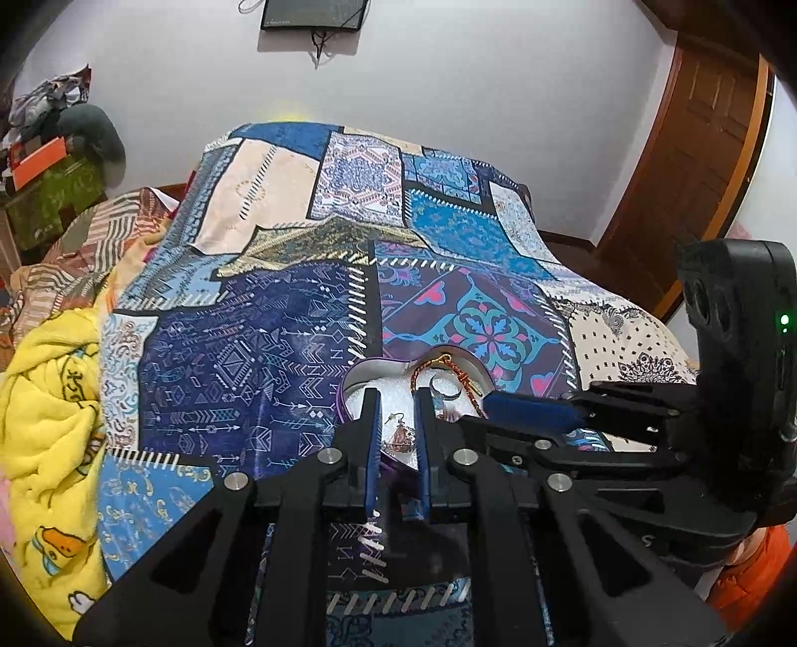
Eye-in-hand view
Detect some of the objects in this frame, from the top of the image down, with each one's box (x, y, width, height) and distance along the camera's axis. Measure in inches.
1. purple heart-shaped box: [336, 345, 160, 151], 5.7 in
2. dangling earring: [386, 413, 29, 40], 6.2 in

